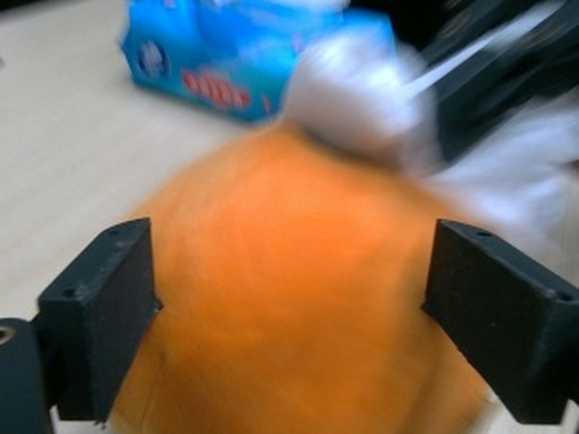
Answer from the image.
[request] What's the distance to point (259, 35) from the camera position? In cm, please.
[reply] 29 cm
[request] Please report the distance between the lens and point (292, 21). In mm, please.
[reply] 306 mm
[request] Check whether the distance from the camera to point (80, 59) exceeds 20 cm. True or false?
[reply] true
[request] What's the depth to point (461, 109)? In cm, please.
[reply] 12 cm
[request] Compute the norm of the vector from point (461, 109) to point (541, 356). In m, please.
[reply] 0.07 m
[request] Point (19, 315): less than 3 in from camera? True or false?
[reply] false
